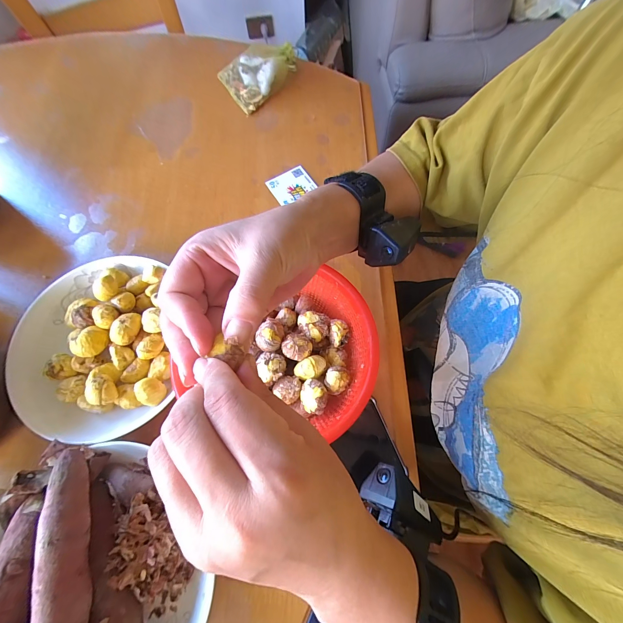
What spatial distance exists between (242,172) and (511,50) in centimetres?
98.6

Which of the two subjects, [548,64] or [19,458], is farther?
[19,458]

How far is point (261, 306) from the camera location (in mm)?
155

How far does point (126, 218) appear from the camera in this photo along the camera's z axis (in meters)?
0.355

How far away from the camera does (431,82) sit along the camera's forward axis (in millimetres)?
792

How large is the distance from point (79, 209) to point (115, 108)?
18.5cm

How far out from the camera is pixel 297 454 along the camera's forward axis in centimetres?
11.5

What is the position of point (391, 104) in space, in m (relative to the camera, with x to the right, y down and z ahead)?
(0.244, -0.635, 0.857)

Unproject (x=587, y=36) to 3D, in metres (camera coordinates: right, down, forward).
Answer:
(0.163, -0.162, 0.165)

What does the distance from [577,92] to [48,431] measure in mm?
460

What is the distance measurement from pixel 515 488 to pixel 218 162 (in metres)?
0.458

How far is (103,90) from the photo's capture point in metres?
0.435

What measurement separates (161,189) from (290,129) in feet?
0.651

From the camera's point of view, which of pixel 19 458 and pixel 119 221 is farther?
pixel 119 221

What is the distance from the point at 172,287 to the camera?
162 mm

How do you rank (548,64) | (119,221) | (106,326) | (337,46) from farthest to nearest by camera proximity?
(337,46) → (119,221) → (106,326) → (548,64)

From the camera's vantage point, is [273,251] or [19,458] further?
[19,458]

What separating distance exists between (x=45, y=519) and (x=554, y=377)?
0.343 meters

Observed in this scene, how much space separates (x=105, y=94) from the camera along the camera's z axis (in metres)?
0.431

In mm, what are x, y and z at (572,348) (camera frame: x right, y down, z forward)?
(164, 23, 175)

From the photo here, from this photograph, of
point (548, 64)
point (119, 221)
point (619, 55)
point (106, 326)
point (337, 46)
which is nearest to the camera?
point (619, 55)

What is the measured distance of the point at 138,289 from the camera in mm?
286

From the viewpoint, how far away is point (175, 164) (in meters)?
0.382
